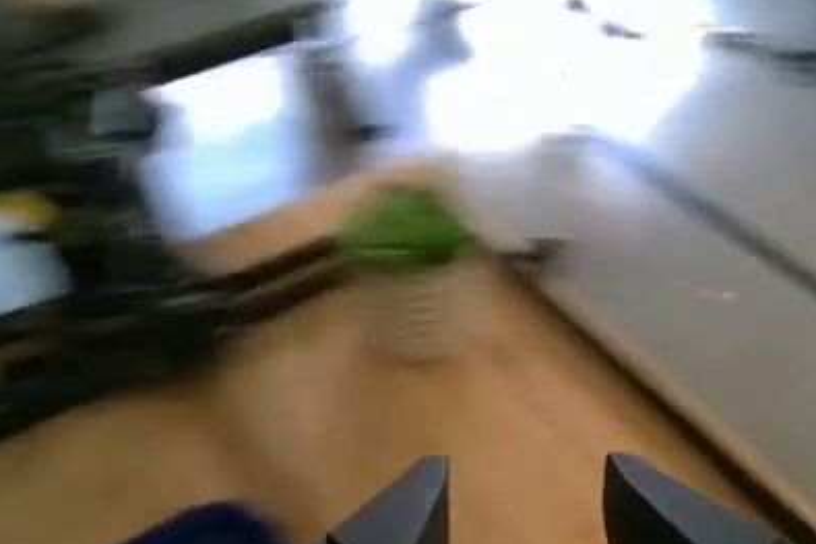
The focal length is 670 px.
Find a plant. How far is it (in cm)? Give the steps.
Position in the image: (405, 236)
Edge pixels: (343, 229), (465, 229)
Span in the image = 465 − 343 = 122 px
Real span ≈ 11.8 cm
Distance from the camera = focal length × real span ÷ span in the image = 670 × 11.8 ÷ 122 = 64.8 cm
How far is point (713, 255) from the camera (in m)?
2.179
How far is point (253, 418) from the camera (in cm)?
69.0
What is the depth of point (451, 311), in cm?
74.5
